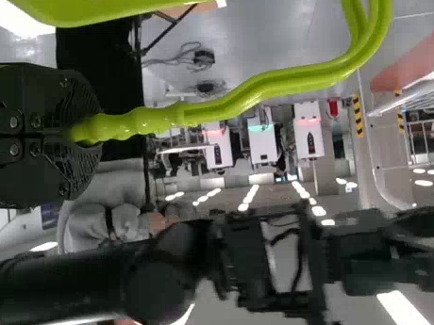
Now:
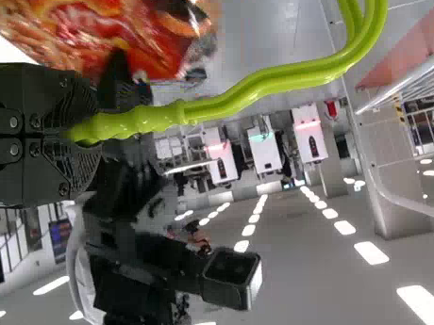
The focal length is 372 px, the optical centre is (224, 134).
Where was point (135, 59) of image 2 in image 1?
moved
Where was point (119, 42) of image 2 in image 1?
moved
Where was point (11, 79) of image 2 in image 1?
on the gripper
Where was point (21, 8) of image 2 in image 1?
moved
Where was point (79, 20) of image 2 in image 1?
moved
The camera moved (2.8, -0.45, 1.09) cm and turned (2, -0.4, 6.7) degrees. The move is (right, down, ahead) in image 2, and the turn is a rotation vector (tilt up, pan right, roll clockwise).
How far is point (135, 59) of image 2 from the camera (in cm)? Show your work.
Match in image 1: it moved, so can't triangulate
Depth by eye ~ 27.3 cm
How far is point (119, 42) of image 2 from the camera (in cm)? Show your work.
Match in image 1: it moved, so can't triangulate
Depth by eye ~ 26.4 cm
